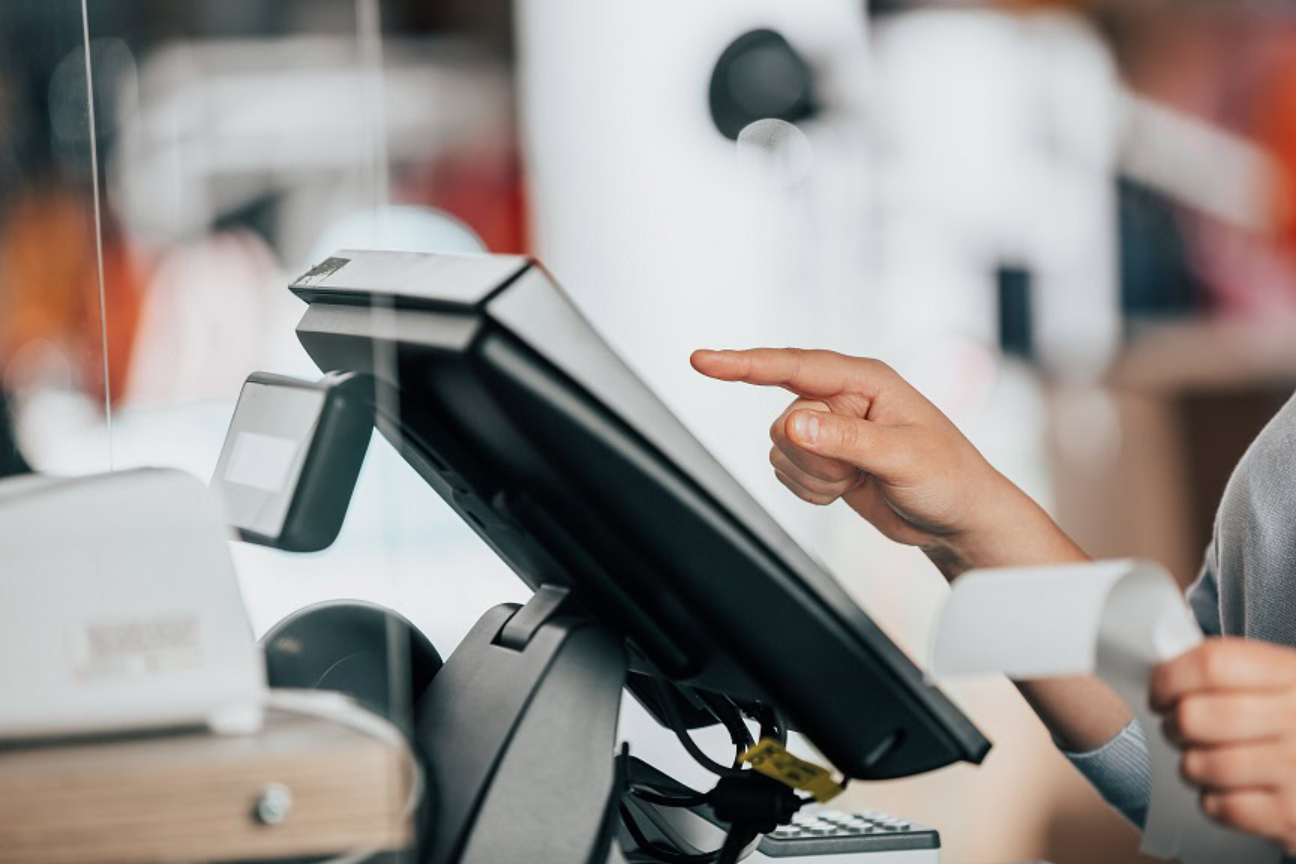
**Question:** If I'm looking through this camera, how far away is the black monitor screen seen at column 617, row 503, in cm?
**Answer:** 98.4 cm.

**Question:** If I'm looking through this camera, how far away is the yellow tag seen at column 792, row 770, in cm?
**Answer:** 109.5 cm.

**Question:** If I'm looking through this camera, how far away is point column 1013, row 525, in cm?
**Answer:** 124.3 cm.

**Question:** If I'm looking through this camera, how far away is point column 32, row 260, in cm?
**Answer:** 110.9 cm.

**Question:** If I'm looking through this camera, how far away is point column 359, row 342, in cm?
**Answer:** 104.1 cm.

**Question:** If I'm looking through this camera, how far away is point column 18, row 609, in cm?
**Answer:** 90.7 cm.

